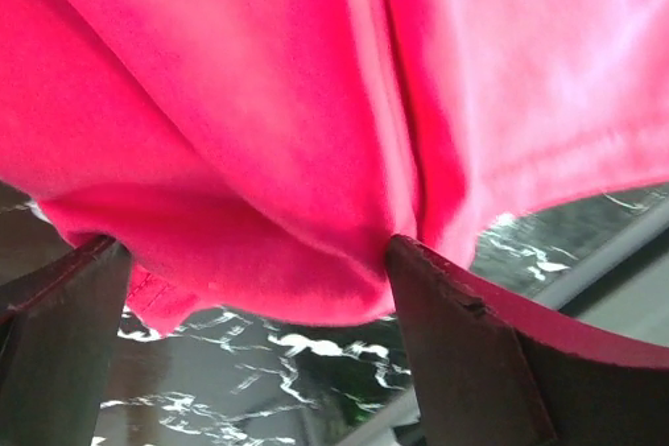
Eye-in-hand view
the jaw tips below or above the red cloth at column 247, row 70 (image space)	below
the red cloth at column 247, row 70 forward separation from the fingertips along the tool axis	1.1 cm
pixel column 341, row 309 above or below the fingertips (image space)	below
